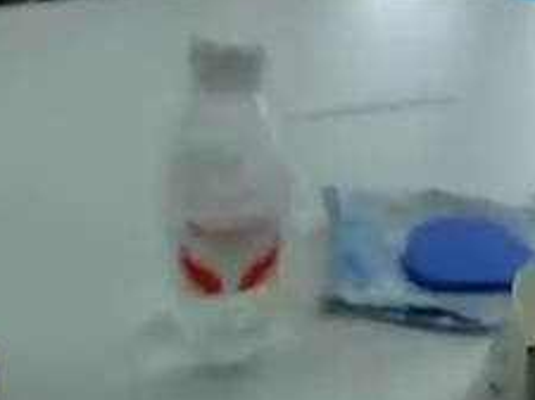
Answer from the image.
the bottle at 229,175 camera distance (cm) = 19.8
the bottle at 229,175 physical width (cm) = 4.8
